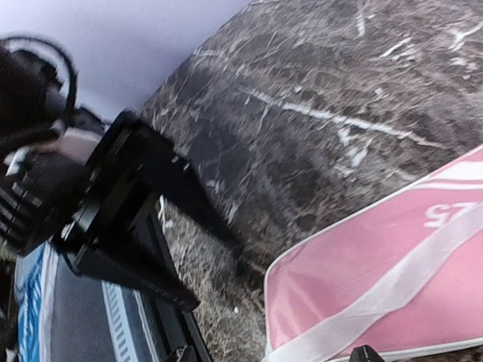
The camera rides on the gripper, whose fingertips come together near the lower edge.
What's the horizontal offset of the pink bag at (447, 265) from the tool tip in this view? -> right: 0.097 metres
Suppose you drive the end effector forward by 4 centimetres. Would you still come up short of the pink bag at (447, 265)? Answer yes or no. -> yes
